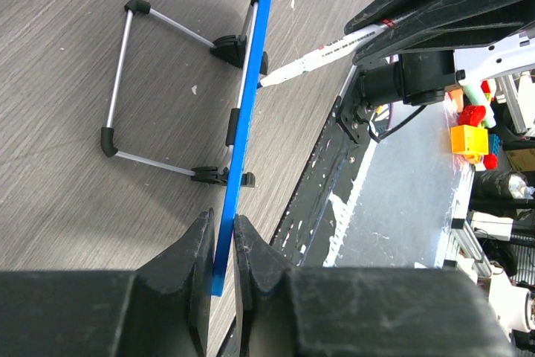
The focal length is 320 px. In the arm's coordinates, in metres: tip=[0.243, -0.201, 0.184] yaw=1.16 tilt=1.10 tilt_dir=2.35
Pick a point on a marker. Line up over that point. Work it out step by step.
Marker: at (344, 46)
Where the gripper would land: (109, 216)
Offset right in the picture ≈ 0.071 m
Offset up in the picture ≈ 0.098 m
Picture right, in the arm's axes = (cos(yaw), sin(yaw)) = (cos(1.16), sin(1.16)) = (0.399, 0.917)
Picture up, in the arm's axes = (-sin(yaw), cos(yaw)) = (-0.917, 0.399)
Move = offset right * picture right + offset up * picture up = 0.071 * (0.399, 0.917) + 0.098 * (-0.917, 0.399) = (-0.062, 0.104) m
Goal = tip + move = (0.243, -0.201) + (-0.062, 0.104) = (0.181, -0.097) m
Length of the move = sqrt((-0.062)^2 + 0.104^2) = 0.121 m
Lined up before the move (within 0.02 m)? 0.121 >= 0.02, so no
